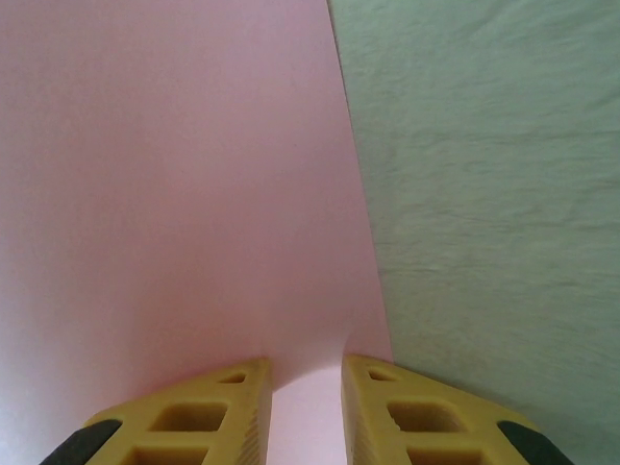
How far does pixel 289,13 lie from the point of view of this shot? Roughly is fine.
6 centimeters.
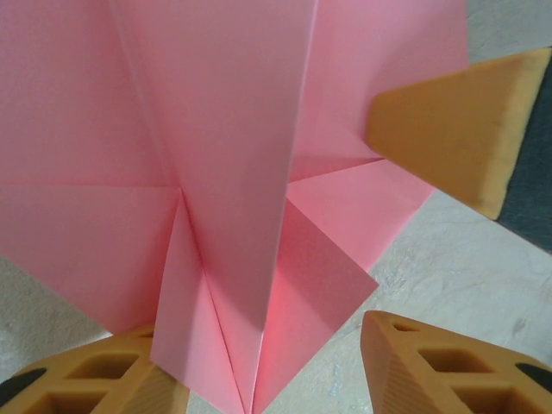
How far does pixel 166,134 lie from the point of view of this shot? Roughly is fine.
7 centimeters.
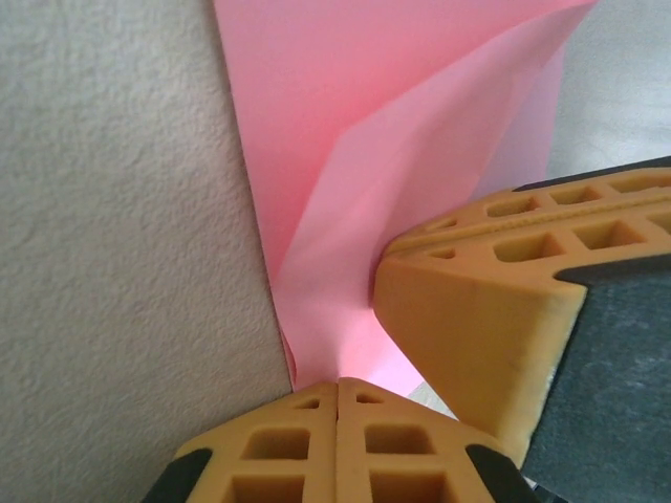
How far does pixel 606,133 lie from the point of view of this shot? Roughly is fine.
15 centimeters.
